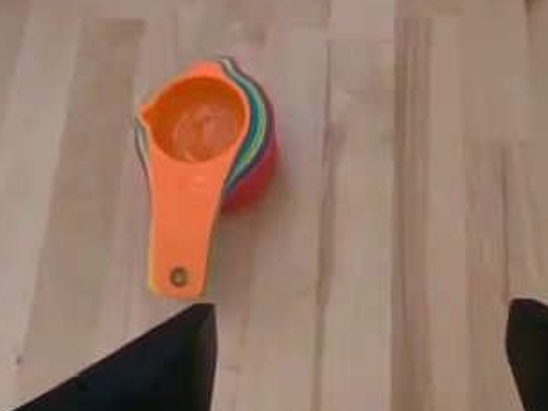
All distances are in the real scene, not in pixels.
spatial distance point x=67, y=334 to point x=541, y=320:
13.6 in.
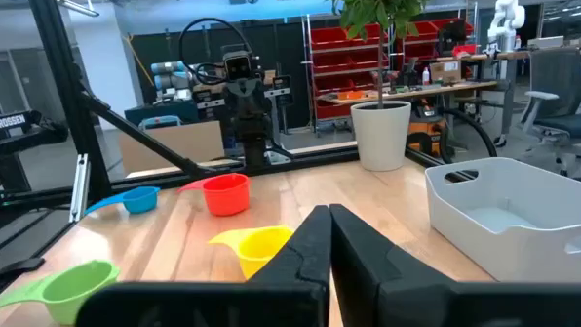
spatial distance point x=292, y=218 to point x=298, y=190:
4.4 in.
